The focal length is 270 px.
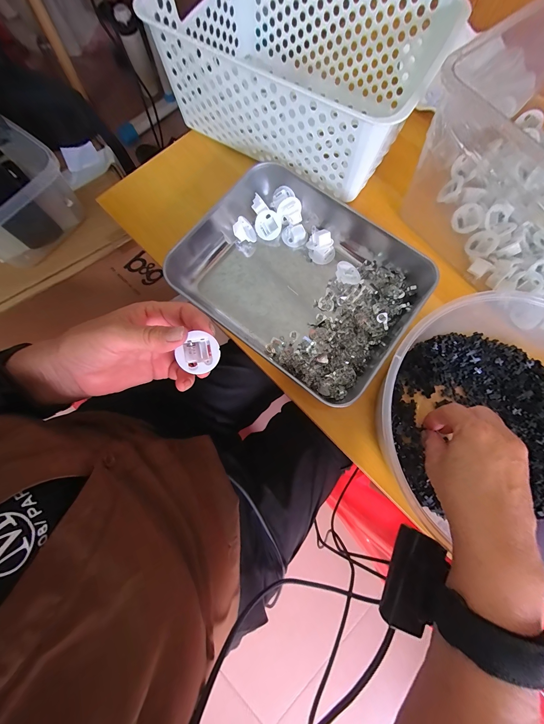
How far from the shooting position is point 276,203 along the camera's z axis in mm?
334

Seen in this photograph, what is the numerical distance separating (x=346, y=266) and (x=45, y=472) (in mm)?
334

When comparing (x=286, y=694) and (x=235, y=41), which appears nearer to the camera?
(x=235, y=41)

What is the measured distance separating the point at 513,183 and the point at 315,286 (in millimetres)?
276

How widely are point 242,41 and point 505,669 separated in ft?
2.310

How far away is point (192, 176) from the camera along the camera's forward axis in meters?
0.381

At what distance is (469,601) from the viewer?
0.552 feet

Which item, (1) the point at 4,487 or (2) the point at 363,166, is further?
(2) the point at 363,166

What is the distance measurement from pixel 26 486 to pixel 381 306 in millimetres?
347

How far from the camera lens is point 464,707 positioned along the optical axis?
15.1 centimetres

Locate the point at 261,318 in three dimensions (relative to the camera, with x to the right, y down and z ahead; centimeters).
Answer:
(-1.3, -5.3, 32.6)

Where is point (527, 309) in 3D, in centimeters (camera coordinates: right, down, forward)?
(29.8, -6.2, 31.3)

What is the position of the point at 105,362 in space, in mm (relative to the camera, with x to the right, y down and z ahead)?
(-128, 0, 206)

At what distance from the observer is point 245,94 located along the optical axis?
28.4 centimetres

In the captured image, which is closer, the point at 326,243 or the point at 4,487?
the point at 4,487

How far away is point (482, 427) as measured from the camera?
0.212 m

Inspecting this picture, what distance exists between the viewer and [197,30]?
0.332m

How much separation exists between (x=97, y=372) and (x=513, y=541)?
31.8cm

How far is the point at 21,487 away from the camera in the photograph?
0.511 feet

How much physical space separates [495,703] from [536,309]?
349 millimetres

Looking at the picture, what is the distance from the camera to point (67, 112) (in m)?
0.434

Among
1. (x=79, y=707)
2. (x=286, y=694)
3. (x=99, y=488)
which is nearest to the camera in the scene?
(x=79, y=707)

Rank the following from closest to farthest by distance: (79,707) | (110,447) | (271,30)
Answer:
(79,707)
(110,447)
(271,30)
